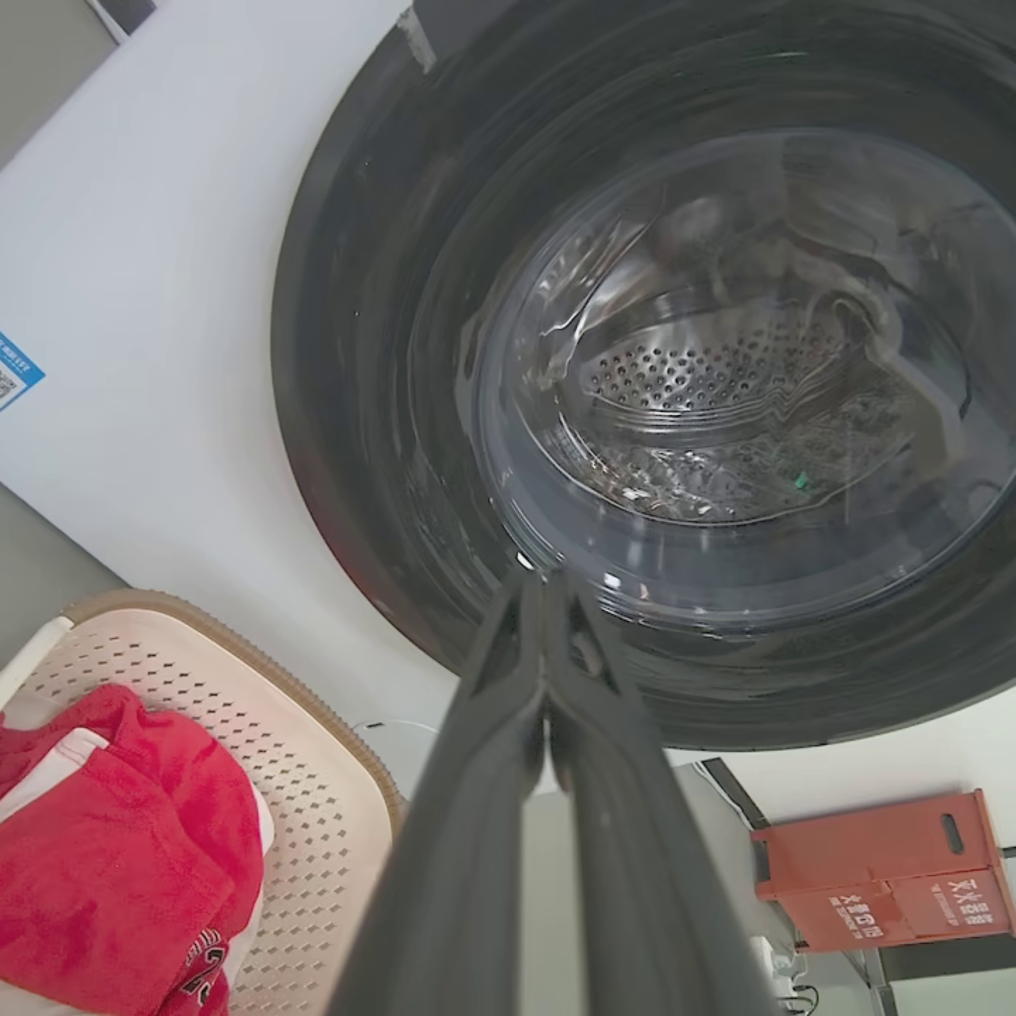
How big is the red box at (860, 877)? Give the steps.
Physical span ≈ 41.8 cm
Edges: (756, 888), (1000, 863)
Span in pixels = √((1000 − 756)² + (888 − 863)²) = 245 px
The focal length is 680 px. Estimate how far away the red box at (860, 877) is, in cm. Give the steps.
Depth = focal length × physical span / span in pixels = 680 × 41.8 / 245 = 116.0 cm
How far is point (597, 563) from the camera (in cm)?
44.5
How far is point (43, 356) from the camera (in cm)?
37.5
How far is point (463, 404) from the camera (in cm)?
37.7
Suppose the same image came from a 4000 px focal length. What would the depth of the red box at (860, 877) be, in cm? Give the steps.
Depth = focal length × physical span / span in pixels = 4000 × 41.8 / 245 = 682.4 cm
